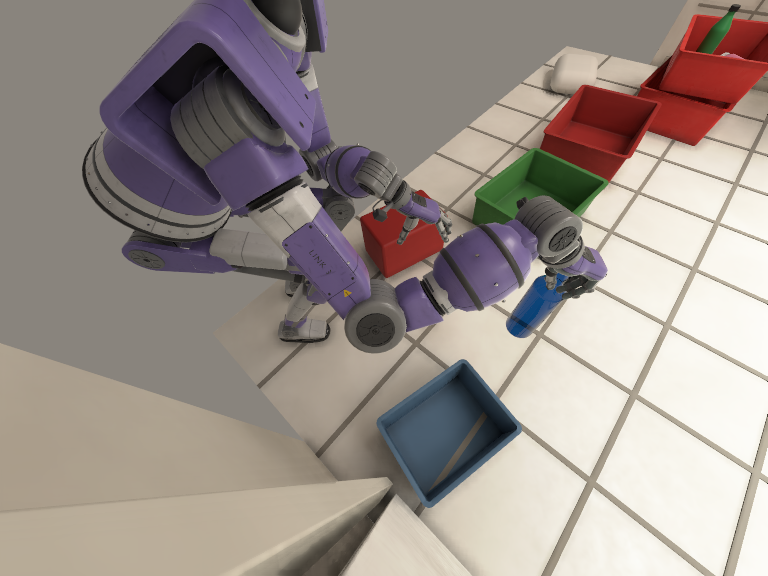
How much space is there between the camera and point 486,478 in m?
0.825

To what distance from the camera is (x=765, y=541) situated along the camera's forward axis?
72.1 centimetres

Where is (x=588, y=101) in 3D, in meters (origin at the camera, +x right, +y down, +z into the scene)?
(1.053, -0.960, 1.547)

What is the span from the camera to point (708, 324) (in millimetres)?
1010

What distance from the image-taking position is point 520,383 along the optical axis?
37.44 inches

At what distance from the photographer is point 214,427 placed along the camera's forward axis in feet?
1.433

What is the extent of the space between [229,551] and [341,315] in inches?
14.36

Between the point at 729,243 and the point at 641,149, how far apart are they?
2.022ft

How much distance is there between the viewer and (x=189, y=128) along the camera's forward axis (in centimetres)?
32.1

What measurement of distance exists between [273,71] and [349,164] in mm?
330

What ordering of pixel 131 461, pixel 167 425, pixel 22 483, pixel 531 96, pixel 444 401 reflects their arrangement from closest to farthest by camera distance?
pixel 22 483, pixel 131 461, pixel 167 425, pixel 444 401, pixel 531 96

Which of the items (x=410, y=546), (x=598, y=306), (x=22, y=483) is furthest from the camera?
(x=598, y=306)

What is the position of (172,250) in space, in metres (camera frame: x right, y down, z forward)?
(-0.446, -0.079, 0.634)

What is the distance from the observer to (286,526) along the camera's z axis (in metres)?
0.114

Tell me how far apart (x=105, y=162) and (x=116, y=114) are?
29.3 centimetres

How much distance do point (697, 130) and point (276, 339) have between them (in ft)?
7.013

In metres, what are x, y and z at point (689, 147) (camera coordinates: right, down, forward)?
(1.509, -0.694, 1.484)

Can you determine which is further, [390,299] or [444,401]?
[444,401]

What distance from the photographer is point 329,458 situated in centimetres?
87.7

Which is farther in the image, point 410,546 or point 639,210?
point 639,210

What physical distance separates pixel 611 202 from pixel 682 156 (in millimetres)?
524

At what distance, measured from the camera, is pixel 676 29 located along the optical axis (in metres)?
1.759

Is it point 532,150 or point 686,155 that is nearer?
point 532,150
